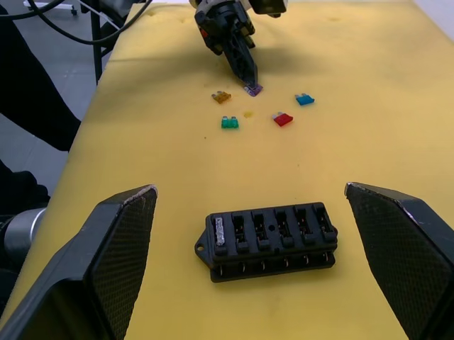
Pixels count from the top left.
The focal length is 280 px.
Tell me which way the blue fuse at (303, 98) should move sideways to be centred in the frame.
left
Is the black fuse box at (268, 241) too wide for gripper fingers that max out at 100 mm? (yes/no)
No
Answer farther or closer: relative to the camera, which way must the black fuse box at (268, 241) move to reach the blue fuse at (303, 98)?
farther
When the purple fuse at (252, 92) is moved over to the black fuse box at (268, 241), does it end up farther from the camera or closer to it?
closer
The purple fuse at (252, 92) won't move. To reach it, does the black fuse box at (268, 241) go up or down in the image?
up
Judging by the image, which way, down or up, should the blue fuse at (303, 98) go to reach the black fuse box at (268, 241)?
down
